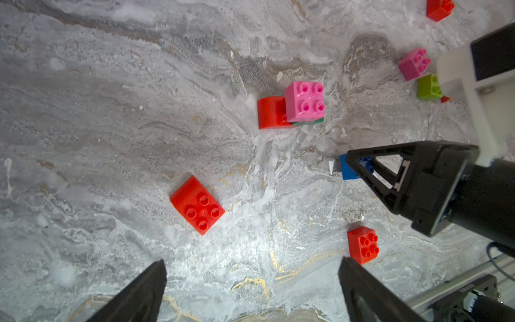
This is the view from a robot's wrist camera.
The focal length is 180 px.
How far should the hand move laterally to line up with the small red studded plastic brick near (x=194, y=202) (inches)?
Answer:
2.2 left
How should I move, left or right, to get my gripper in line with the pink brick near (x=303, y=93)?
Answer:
right
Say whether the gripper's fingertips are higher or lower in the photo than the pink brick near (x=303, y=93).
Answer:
lower
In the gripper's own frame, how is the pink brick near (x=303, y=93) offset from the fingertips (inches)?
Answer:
1.8 right, then 2.7 up, then 4.4 forward
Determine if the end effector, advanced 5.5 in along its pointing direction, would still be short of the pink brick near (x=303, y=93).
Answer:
no
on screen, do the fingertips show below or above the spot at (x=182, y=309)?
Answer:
above
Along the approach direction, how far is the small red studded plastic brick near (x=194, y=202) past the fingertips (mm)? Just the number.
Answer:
76
